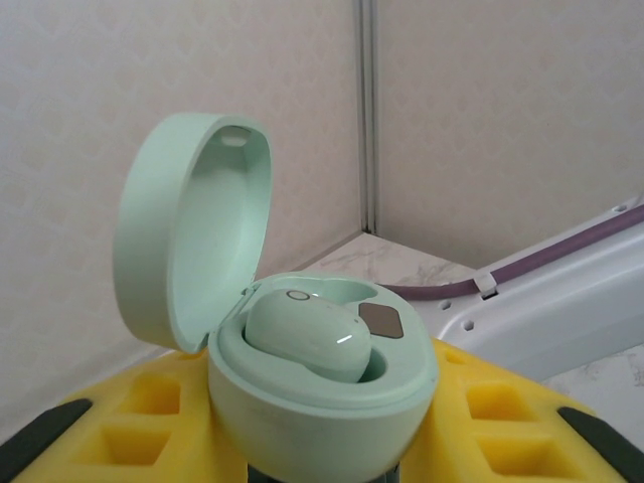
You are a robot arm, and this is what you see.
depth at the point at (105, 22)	46.9 cm
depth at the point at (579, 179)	65.1 cm
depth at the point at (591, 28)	56.7 cm
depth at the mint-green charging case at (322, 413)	5.2 cm
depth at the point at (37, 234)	48.4 cm
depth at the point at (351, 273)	79.9 cm
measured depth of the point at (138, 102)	52.4 cm
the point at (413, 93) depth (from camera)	79.8 cm
